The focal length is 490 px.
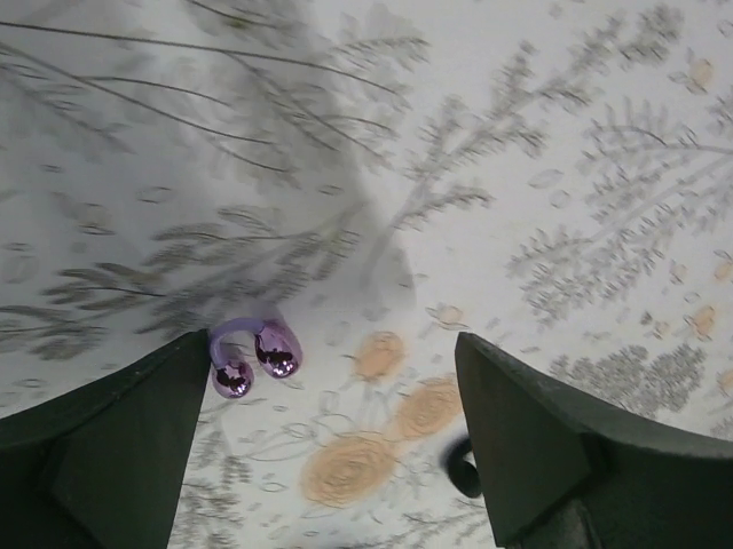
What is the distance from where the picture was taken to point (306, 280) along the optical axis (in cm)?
15.2

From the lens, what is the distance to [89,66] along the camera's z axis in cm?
10.8

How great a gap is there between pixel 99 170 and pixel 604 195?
164mm

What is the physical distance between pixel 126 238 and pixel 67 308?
2.6 centimetres

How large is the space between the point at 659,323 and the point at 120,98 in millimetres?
230

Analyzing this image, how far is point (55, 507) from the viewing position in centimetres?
6.5

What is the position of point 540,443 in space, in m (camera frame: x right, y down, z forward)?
(0.030, 0.030, 0.087)

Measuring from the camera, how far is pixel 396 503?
220 mm

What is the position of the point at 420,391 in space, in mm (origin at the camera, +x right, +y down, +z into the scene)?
(21, 46, 192)

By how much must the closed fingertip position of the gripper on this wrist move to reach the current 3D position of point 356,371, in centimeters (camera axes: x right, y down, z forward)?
(0.8, 1.4, 2.7)

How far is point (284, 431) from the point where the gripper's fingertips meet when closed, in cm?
5.0

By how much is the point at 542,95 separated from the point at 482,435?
0.103 m

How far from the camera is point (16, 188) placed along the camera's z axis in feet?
0.369

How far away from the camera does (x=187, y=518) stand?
179 millimetres

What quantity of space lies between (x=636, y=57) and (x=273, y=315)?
140mm

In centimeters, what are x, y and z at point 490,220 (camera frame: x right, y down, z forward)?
(4.1, -1.8, 16.8)

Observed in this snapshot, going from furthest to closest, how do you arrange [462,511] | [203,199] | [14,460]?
1. [462,511]
2. [203,199]
3. [14,460]

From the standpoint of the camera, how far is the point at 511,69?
0.479ft

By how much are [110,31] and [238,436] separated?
129mm

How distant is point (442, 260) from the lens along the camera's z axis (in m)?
0.168

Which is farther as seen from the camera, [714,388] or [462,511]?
[714,388]

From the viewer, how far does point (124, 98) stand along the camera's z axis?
113 mm

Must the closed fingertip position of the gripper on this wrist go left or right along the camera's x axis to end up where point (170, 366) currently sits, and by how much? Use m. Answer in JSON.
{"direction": "left", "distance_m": 0.034}

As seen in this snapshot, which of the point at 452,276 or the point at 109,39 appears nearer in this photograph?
the point at 109,39

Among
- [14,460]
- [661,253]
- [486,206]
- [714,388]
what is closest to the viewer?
[14,460]

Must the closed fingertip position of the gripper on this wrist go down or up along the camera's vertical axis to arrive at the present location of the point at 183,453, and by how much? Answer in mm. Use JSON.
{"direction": "down", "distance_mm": 25}

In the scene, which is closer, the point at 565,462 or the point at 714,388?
the point at 565,462
